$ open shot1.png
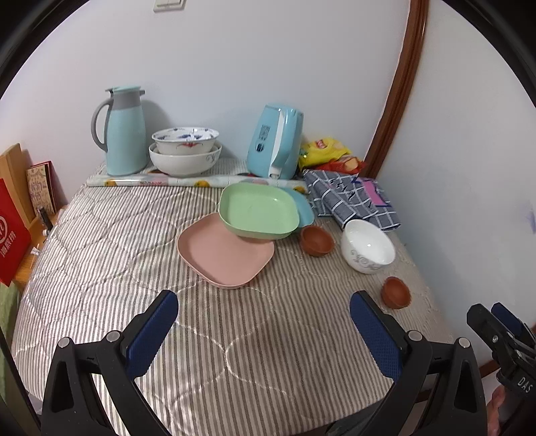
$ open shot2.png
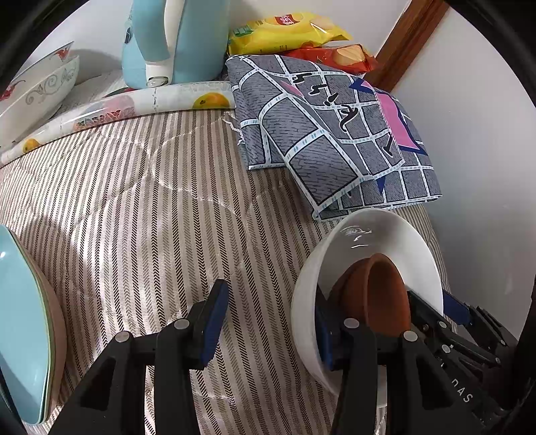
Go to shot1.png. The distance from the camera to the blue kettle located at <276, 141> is 472 mm.
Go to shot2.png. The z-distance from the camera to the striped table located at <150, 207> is 138 mm.
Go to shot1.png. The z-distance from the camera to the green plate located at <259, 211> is 395 mm.
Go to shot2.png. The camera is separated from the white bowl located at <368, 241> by 131 mm.
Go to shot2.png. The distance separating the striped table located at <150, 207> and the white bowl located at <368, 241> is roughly 160 mm.
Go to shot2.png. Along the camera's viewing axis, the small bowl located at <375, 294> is 123 mm out.
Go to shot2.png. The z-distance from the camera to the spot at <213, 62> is 184 mm.
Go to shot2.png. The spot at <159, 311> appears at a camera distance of 112 mm.
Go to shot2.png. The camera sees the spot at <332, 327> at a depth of 75 mm.
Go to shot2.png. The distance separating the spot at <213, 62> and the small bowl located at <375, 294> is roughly 296 mm.
